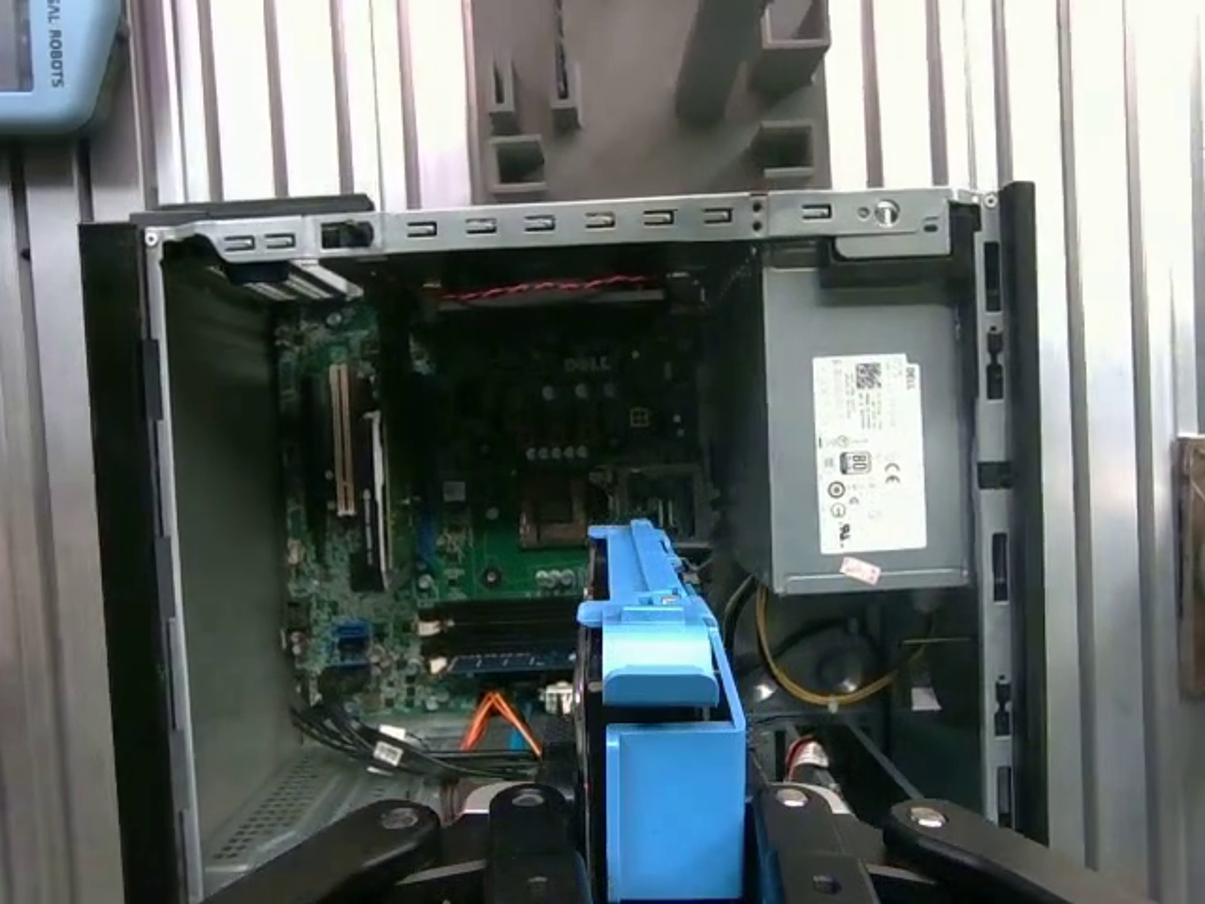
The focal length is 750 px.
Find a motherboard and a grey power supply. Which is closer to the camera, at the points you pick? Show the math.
Motherboard: pixel (548, 473), depth ≈ 43.6 cm
Grey power supply: pixel (867, 434), depth ≈ 29.6 cm
Depths: 29.6 < 43.6
Closer to the camera: grey power supply
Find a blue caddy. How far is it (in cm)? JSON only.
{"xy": [659, 737], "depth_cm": 11.2}
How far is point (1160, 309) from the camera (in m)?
0.454
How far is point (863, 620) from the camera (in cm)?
44.9
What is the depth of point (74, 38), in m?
0.409
